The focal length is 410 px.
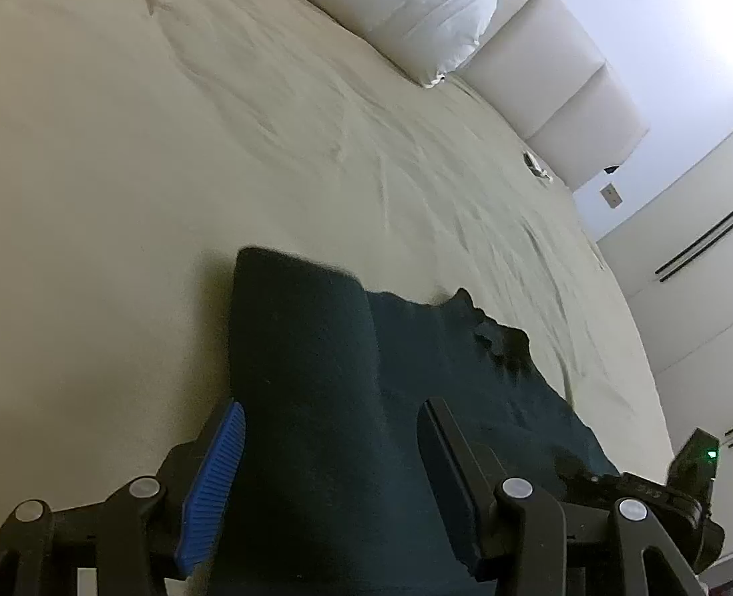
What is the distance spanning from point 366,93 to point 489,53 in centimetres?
120.7

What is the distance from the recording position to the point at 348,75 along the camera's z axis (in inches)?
22.49

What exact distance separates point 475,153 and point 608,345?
51.8 centimetres

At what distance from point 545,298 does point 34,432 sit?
2.180ft

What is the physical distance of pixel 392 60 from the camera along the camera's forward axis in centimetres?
87.2

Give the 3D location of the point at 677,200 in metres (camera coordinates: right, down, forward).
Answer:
(1.926, -0.594, 1.939)

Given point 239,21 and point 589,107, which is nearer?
point 239,21

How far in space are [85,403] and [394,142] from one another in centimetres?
48.6

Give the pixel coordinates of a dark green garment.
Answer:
(316,426)

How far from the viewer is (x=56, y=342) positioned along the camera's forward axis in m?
0.132

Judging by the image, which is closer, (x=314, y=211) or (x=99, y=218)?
(x=99, y=218)

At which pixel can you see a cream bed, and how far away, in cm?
(43, 172), 15.9 cm

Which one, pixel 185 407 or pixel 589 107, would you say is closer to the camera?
pixel 185 407

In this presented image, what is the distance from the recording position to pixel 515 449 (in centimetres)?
30.4

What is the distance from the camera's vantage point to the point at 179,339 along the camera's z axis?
17.7cm

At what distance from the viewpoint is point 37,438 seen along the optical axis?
0.356ft

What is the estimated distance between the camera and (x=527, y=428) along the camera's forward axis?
33.8cm

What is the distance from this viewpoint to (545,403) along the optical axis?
390 mm

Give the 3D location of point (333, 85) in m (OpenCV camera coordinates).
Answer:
(-0.040, -0.283, 0.498)
